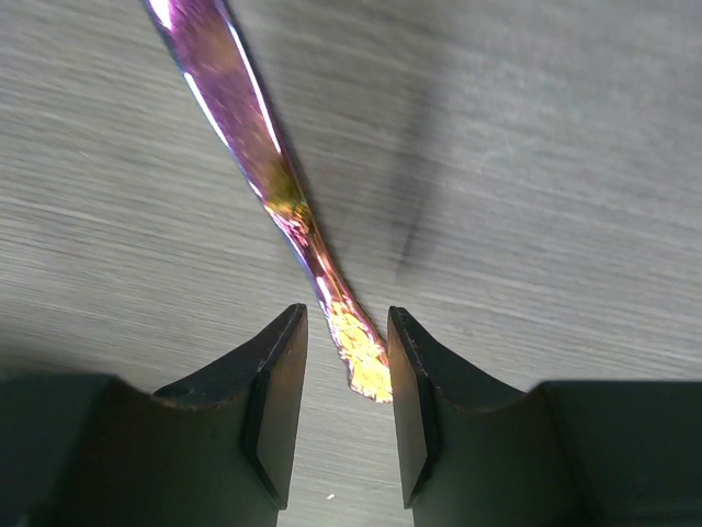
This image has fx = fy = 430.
Between the spot at (581, 29) and the spot at (611, 247), what's closest to the camera?
1. the spot at (581, 29)
2. the spot at (611, 247)
1
Which one is less deep in the scene, the spot at (297, 402) or the spot at (569, 340)?
1. the spot at (297, 402)
2. the spot at (569, 340)
1
The spot at (178, 337) further away than the spot at (474, 152)?
1. Yes
2. No
1
i need the depth for the spot at (659, 74)
1. 43.6 cm
2. 10.7 cm
3. 21.6 cm
2
